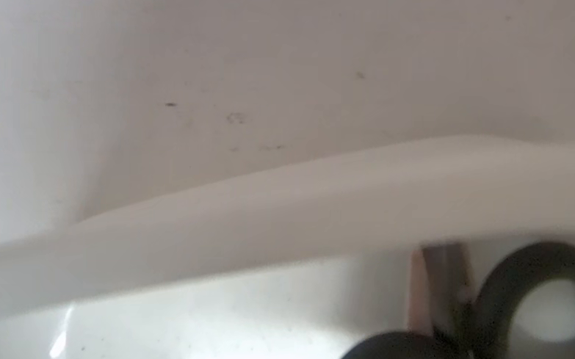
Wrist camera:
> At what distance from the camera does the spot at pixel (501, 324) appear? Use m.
0.095
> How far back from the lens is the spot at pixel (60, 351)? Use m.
0.132
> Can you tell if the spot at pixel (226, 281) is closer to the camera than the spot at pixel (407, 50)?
No
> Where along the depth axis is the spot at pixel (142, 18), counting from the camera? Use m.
0.106
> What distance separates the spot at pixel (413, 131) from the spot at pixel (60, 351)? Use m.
0.099
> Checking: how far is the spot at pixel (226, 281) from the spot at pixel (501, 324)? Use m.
0.060
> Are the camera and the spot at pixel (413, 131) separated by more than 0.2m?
No
